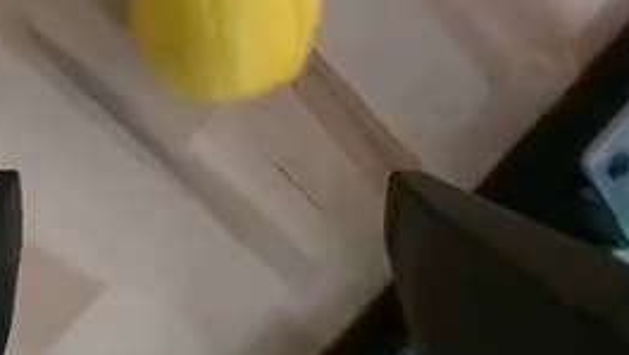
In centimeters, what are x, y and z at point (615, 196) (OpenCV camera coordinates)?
(9.1, 0.5, 26.7)

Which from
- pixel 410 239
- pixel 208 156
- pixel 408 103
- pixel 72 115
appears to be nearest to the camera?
pixel 410 239

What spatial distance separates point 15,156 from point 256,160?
2.68 inches

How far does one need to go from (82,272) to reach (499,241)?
0.145 meters

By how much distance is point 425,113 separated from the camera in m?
0.245

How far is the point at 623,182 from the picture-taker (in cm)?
26.6

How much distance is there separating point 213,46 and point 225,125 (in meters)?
0.052

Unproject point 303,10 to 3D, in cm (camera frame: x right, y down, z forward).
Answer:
(-0.3, -3.6, 16.7)

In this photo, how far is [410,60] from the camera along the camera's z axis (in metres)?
0.233

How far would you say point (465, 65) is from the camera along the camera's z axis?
0.245 meters

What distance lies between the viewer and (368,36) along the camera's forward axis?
22.2cm

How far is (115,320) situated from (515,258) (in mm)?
158

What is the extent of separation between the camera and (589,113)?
266 mm

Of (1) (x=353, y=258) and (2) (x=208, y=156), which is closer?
(2) (x=208, y=156)

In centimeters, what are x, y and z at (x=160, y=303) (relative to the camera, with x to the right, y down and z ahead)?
(-4.5, 3.6, 22.5)

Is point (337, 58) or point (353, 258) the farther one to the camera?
point (353, 258)

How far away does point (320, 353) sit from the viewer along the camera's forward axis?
10.52 inches

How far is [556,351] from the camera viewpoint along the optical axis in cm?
8.1

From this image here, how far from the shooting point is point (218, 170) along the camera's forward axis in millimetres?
215

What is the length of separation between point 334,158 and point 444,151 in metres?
0.040

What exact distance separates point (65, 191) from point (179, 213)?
1.34 inches

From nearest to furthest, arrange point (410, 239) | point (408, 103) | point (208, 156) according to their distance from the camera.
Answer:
point (410, 239), point (208, 156), point (408, 103)
